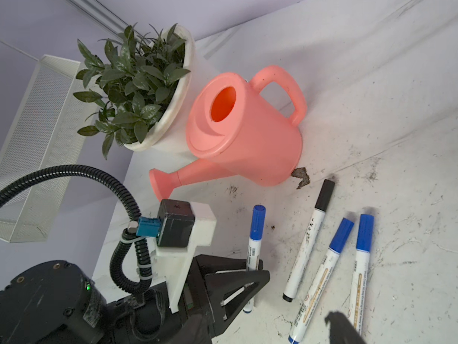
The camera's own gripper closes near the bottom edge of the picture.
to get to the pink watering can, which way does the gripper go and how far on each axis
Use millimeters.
19 millimeters left, 9 millimeters up and 188 millimeters forward
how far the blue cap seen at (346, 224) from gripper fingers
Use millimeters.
~192 millimeters
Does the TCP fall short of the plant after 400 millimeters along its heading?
No
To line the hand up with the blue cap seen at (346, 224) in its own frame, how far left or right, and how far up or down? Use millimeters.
90 millimeters right and 68 millimeters down
